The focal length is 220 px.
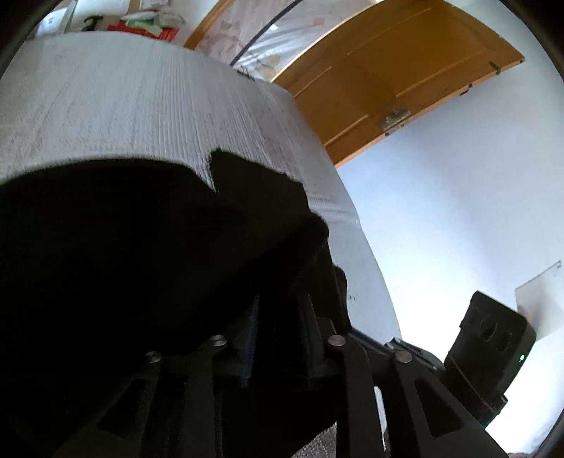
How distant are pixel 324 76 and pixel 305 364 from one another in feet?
4.950

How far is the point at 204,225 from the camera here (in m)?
0.142

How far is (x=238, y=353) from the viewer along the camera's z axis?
73 millimetres

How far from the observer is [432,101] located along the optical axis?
0.658 metres

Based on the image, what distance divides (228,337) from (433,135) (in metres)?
1.267

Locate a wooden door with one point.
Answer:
[405, 70]

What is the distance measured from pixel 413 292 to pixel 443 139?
0.844m

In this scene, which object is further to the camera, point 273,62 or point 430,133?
point 273,62

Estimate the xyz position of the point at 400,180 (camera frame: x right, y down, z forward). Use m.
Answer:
(0.644, -0.322, 1.021)

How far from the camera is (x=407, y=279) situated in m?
1.032

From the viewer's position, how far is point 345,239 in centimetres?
29.6

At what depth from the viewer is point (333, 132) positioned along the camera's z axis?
1054 mm

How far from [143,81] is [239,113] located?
0.441 ft

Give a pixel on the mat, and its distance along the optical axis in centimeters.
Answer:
(141, 106), 14.2 centimeters

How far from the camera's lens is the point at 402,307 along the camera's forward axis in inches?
41.31

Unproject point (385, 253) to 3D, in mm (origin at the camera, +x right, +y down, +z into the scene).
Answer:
(583, 76, 1124)

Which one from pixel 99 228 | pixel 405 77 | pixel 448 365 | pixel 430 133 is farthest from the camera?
pixel 430 133

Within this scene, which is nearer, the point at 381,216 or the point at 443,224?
the point at 443,224

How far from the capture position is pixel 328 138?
1082 millimetres
